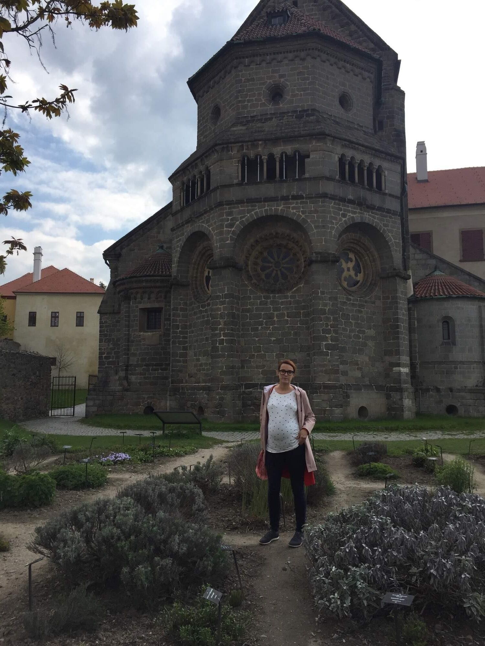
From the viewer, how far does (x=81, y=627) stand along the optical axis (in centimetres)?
402

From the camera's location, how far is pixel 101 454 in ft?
38.0

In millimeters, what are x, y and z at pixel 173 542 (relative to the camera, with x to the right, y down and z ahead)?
(-647, 2058, 4734)

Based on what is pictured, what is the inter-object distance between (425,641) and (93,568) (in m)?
2.91

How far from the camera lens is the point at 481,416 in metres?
20.8

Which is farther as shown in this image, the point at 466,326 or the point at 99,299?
the point at 99,299

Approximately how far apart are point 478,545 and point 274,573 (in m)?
1.98

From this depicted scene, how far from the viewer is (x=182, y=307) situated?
2203 cm

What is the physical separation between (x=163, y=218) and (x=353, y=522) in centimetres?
2283

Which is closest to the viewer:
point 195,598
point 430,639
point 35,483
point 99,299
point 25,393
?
point 430,639

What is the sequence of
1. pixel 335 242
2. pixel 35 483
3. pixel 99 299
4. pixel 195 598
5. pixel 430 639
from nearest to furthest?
pixel 430 639 < pixel 195 598 < pixel 35 483 < pixel 335 242 < pixel 99 299

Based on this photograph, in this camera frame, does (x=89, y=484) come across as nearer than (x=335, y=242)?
Yes

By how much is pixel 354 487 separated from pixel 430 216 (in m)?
29.8

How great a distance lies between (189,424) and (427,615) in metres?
12.4

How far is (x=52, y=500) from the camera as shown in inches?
293

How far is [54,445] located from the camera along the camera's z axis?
12062mm

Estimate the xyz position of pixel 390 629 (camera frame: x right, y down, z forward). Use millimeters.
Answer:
(1150, 2393, 3939)

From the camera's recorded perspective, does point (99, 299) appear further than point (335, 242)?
Yes

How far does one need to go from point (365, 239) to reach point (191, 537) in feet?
58.1

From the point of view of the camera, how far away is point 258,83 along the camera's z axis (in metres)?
21.1

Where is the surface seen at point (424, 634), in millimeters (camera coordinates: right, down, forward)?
(1368, 2347, 3809)

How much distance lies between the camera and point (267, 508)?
22.1ft

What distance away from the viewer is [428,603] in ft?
13.8
